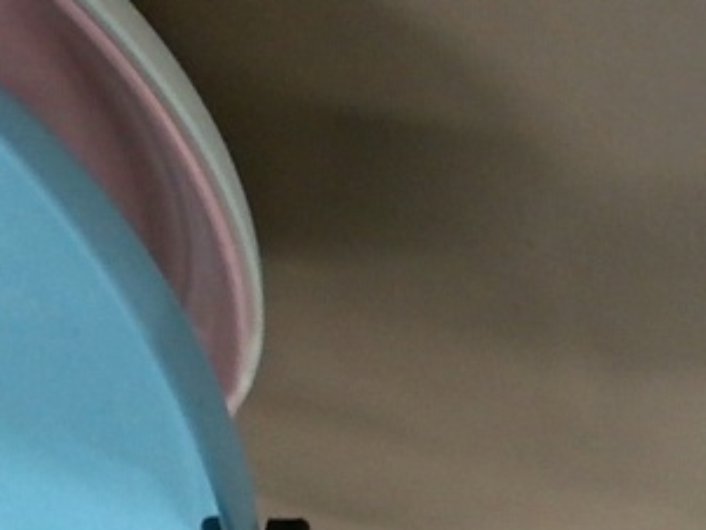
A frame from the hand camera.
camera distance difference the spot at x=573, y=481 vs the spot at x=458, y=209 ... 2.0 inches.
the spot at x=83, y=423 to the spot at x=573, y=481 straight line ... 5.4 inches.
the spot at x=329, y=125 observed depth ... 7.5 inches.
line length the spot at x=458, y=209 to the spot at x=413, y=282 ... 1.0 inches.
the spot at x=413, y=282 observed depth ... 8.6 inches.
